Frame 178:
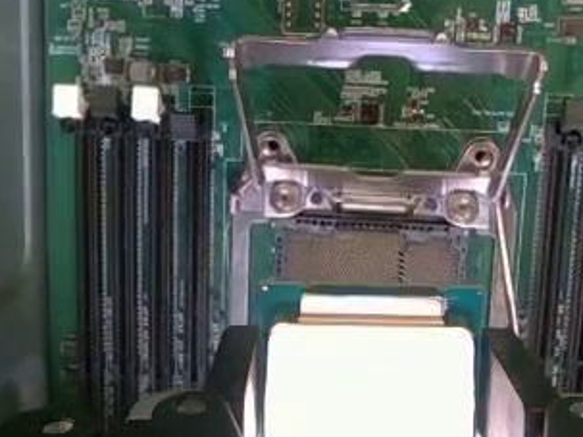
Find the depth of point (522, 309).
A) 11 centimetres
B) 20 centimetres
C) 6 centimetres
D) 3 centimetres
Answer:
B
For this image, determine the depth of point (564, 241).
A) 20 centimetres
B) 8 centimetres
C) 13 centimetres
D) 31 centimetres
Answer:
A
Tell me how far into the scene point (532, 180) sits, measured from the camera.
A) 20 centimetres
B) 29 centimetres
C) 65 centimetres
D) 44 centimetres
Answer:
A
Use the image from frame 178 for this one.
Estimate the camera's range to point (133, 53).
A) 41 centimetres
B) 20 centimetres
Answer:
B
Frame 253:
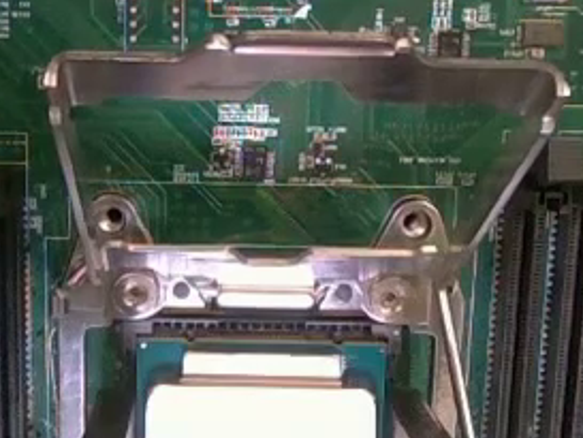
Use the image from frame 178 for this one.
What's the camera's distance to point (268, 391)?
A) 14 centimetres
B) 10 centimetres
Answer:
A
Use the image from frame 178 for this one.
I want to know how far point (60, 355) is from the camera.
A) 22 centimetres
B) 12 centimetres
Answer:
A
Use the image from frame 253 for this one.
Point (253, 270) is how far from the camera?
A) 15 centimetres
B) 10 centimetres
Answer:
A
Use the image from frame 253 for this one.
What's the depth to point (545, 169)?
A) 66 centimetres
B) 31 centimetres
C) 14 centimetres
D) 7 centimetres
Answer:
C
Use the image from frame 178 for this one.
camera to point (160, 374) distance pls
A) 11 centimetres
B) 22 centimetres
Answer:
B
